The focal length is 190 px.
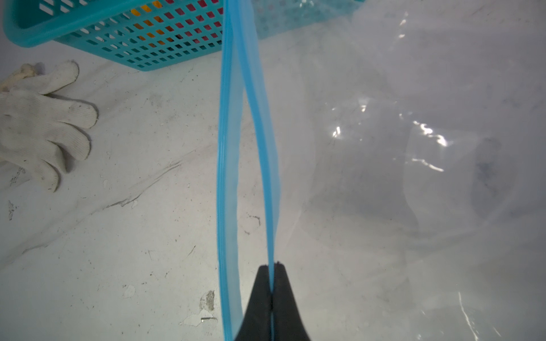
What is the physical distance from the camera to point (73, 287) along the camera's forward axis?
0.788ft

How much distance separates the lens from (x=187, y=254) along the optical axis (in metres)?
0.21

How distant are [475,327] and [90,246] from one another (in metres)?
0.40

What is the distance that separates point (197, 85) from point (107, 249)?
0.22 m

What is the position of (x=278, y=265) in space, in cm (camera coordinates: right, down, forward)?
(0.4, 4.4, 9.0)

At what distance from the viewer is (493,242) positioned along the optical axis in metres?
0.15

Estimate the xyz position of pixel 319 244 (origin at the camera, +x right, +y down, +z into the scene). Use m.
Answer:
(0.048, 0.071, 0.183)

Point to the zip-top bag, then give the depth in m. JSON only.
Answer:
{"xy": [414, 176], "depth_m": 0.173}

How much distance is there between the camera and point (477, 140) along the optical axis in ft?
0.54

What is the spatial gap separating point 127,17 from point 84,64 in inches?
8.01

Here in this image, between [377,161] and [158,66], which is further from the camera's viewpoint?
[158,66]

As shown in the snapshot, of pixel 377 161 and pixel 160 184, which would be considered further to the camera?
pixel 160 184

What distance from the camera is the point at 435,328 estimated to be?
0.512 ft

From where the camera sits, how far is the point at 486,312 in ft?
0.49

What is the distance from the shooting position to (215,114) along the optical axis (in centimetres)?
22.6

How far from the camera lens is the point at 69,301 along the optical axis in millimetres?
239

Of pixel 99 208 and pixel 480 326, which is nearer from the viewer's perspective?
pixel 480 326

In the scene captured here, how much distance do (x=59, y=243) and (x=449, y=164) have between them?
1.498ft
